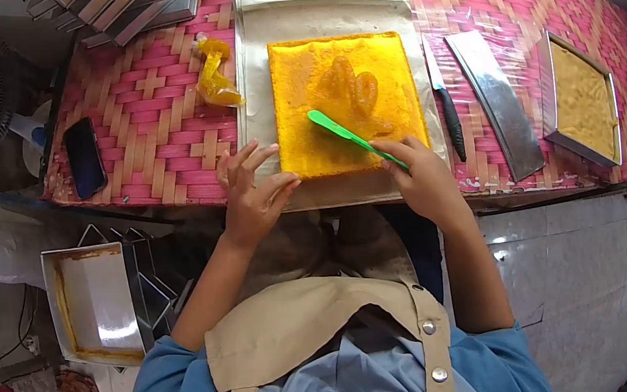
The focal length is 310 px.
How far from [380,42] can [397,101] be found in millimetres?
105

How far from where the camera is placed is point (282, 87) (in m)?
0.43

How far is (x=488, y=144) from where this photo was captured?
45.4cm

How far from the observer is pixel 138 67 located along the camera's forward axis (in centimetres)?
47.5

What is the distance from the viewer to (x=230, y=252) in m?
0.40

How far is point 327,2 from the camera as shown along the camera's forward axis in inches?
17.95

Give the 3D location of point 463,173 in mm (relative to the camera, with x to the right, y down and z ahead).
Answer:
(239, -32, 450)

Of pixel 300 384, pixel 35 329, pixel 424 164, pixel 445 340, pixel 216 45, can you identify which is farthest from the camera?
pixel 35 329

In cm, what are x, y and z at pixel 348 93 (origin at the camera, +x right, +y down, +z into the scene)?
(5.2, -14.6, 43.1)

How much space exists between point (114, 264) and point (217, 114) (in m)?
0.35

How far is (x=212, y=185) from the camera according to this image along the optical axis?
1.479 feet

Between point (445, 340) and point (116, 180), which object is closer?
point (445, 340)

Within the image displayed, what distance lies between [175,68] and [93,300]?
1.597ft

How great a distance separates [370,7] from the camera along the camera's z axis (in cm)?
46.2

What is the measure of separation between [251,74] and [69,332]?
2.124ft

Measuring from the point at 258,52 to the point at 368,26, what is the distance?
0.638 feet

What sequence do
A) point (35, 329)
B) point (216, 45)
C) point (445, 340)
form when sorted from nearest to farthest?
point (445, 340)
point (216, 45)
point (35, 329)

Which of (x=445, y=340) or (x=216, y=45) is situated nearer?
(x=445, y=340)

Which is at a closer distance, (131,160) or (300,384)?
(300,384)

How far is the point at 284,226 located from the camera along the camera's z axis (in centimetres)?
51.7

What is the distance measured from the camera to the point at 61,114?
1.533 feet

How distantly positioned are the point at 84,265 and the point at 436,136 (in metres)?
0.69

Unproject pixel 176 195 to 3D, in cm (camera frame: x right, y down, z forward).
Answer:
(-21.3, 0.1, 45.1)
